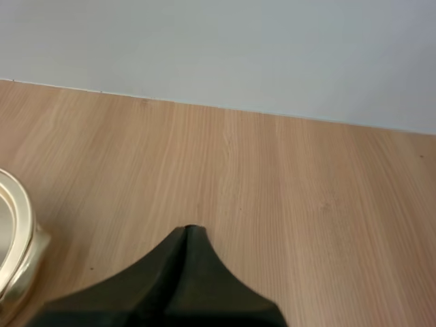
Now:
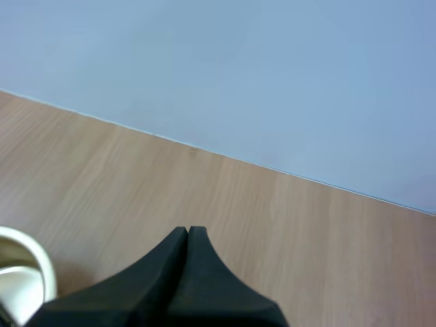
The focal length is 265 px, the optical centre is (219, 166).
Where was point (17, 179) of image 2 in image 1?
out of view
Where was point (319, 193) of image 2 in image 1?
[264, 121]
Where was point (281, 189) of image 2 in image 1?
[230, 122]
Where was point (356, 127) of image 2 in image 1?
[282, 45]
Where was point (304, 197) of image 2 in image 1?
[251, 126]
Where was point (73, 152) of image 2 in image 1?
[18, 116]
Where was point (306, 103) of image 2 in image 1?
[237, 27]
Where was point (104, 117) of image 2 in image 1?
[46, 81]
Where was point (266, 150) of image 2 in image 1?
[211, 87]
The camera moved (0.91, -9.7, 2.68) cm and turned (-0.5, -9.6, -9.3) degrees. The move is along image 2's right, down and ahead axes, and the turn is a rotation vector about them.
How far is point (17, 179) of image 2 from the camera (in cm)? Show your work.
Match in image 1: out of view, so can't triangulate
Estimated depth: about 36.4 cm
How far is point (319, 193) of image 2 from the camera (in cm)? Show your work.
Match in image 1: (264, 121)
Lens distortion: small
With the camera's turn undone = (264, 121) rotated by (0.5, 9.6, 9.3) degrees = (319, 128)
Disparity in y = 128 - 193 = -65 px
Pixels from centre = 128 - 166 = -38 px
Depth = (focal length * move down - pixels from centre * move ahead) / disparity = (265 * (-9.7) - (-38) * 2.68) / (-65) = (-2570.5 - (-101.84)) / (-65) = -2468.66 / (-65) = 38.0 cm
